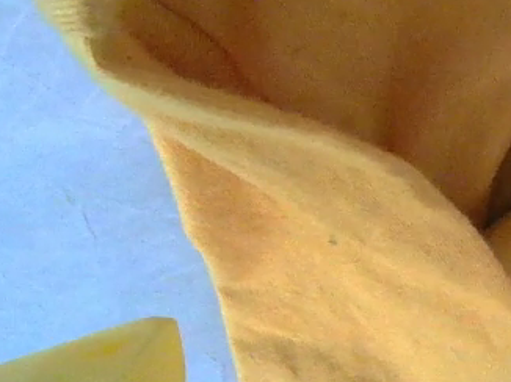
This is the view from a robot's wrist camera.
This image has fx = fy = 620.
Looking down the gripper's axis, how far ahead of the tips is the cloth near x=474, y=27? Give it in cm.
5.0cm
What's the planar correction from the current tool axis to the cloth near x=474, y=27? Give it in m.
0.025m to the right, 0.035m up
